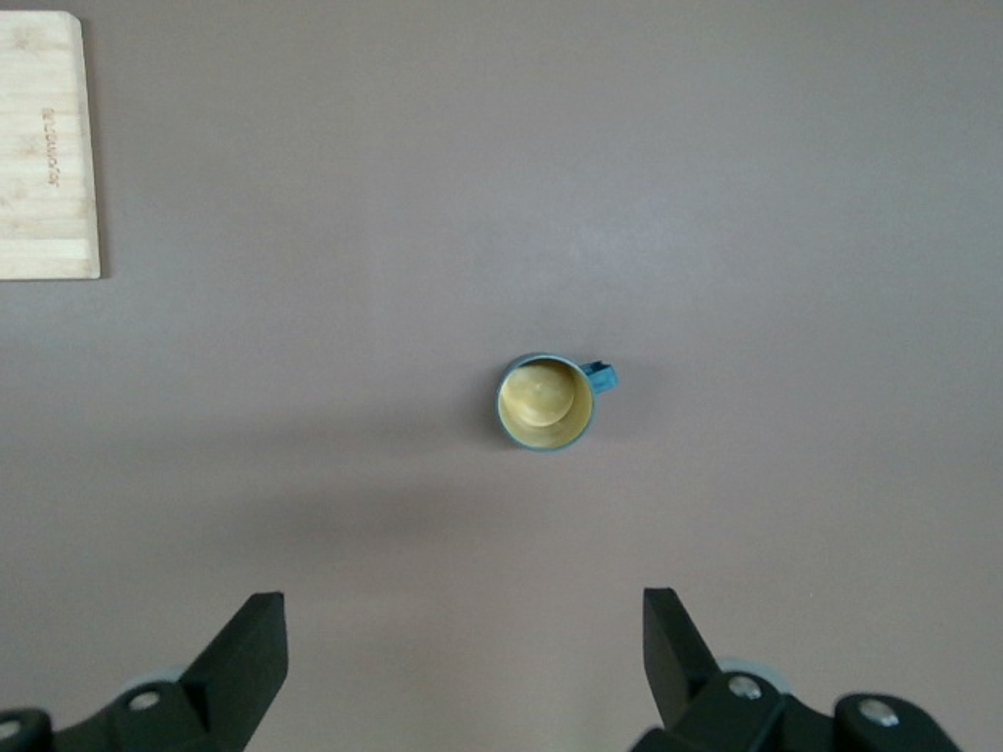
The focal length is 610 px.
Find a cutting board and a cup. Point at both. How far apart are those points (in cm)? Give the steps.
Cutting board: at (47, 163), depth ≈ 56.6 cm
Cup: at (544, 400), depth ≈ 59.4 cm
Difference across the image ≈ 52.0 cm
Depth difference = 59.4 − 56.6 = 2.8 cm
Straight-line distance = √(difference across the image² + depth difference²) = √(52.0² + 2.8²) = 52.1 cm
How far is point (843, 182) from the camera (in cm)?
58.4
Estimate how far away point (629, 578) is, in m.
0.620
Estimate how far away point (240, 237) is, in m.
0.585
